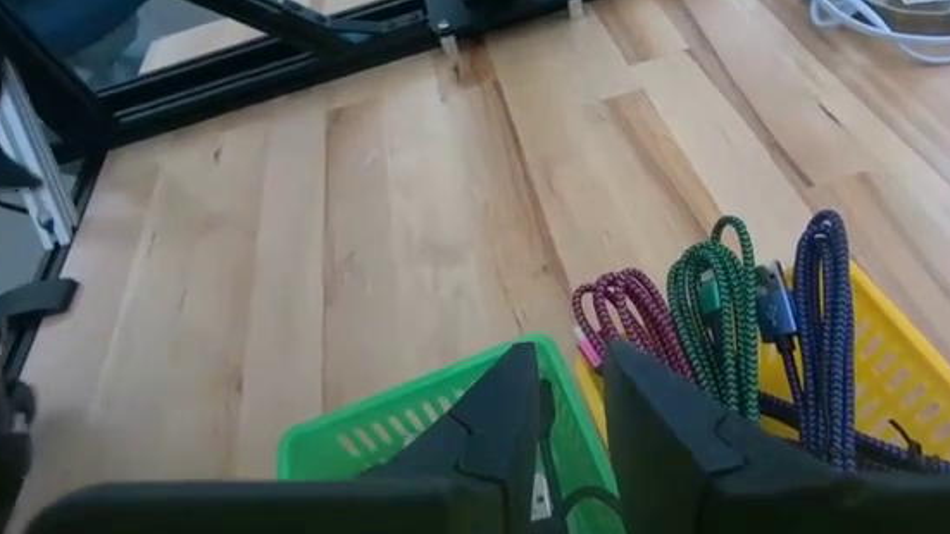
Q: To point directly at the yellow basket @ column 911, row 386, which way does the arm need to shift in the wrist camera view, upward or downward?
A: Down
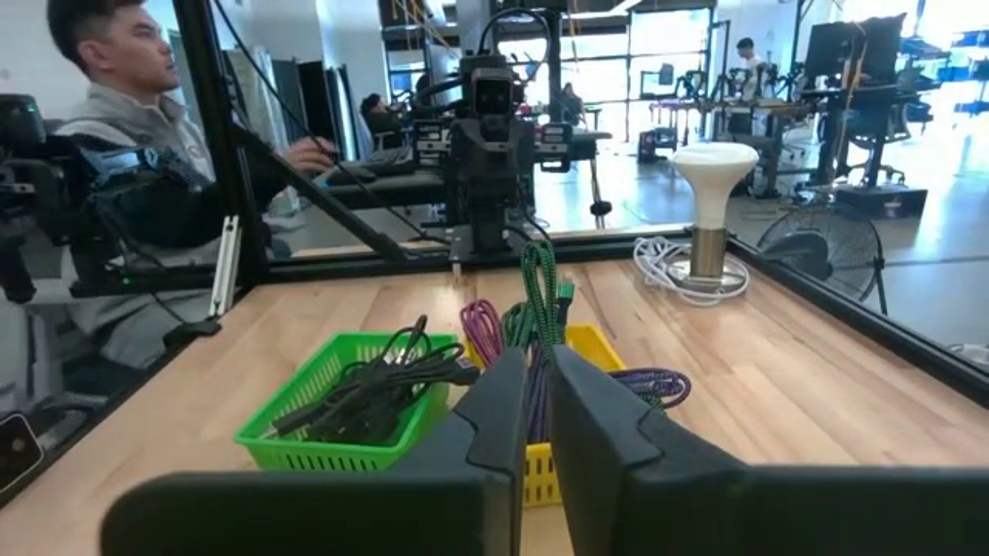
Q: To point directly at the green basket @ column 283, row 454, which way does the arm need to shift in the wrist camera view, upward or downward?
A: Down
